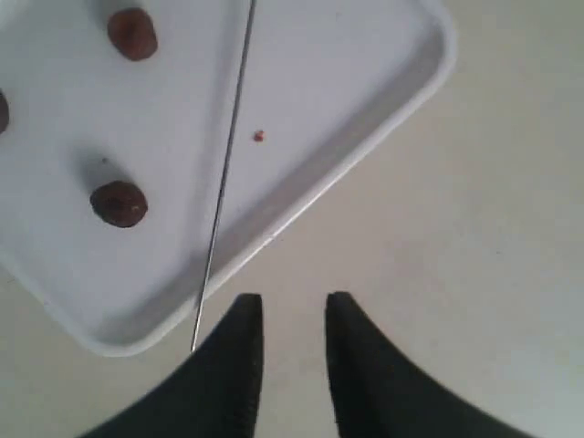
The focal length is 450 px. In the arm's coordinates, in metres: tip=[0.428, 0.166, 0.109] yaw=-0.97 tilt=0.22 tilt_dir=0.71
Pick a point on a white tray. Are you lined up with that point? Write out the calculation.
White tray: pixel (339, 68)
Going straight down, the gripper lands at: (295, 234)
Offset right in the image ≈ 0.021 m
Offset up in the image ≈ 0.087 m
Image right, in the arm's axes = (cos(yaw), sin(yaw)) = (cos(-0.97), sin(-0.97)) = (0.565, -0.825)
Image up, in the arm's axes = (-sin(yaw), cos(yaw)) = (0.825, 0.565)
Move = offset right · image right + offset up · image up = 0.021 · (0.565, -0.825) + 0.087 · (0.825, 0.565) = (0.084, 0.032) m
New position = tip + move = (0.428, 0.166) + (0.084, 0.032) = (0.512, 0.198) m
Length of the move = √(0.084² + 0.032²) = 0.090 m
Lined up (within 0.02 m)? 0.090 ≥ 0.02, so no
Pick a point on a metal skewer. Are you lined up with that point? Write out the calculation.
Metal skewer: pixel (246, 43)
Going straight down, the gripper lands at: (295, 234)
Offset right in the image ≈ -0.027 m
Offset up in the image ≈ 0.099 m
Image right, in the arm's axes = (cos(yaw), sin(yaw)) = (cos(-0.97), sin(-0.97)) = (0.565, -0.825)
Image up, in the arm's axes = (-sin(yaw), cos(yaw)) = (0.825, 0.565)
Move = offset right · image right + offset up · image up = -0.027 · (0.565, -0.825) + 0.099 · (0.825, 0.565) = (0.066, 0.078) m
New position = tip + move = (0.428, 0.166) + (0.066, 0.078) = (0.494, 0.244) m
Length of the move = √(0.066² + 0.078²) = 0.102 m
Lined up (within 0.02 m)? 0.102 ≥ 0.02, so no
